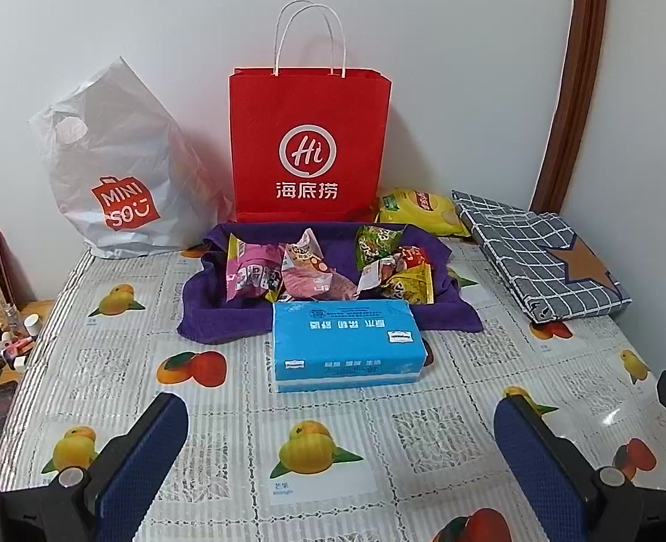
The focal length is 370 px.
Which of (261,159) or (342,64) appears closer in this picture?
(261,159)

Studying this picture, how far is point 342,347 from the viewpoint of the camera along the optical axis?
36.0 centimetres

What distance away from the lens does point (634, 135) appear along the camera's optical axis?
0.503m

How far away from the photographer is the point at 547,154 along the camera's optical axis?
2.394 feet

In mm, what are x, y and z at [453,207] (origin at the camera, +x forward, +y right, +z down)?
(685, 230, -124)

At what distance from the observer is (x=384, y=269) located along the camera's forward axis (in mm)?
467

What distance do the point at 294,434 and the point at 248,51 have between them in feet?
1.862

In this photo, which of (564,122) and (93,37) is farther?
(564,122)

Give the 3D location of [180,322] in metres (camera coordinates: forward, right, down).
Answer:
(0.440, -0.192, 0.063)

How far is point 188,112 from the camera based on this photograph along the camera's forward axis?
571 mm

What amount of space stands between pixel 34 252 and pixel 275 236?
22.77 inches

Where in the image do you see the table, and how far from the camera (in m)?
(346,477), 0.299 m

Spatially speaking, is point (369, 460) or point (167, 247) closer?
point (369, 460)

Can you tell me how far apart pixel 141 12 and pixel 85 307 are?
18.89 inches

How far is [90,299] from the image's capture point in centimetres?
46.3

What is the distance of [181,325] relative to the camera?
17.11 inches

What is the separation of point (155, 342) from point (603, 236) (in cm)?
82.0

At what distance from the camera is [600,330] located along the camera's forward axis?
485 millimetres
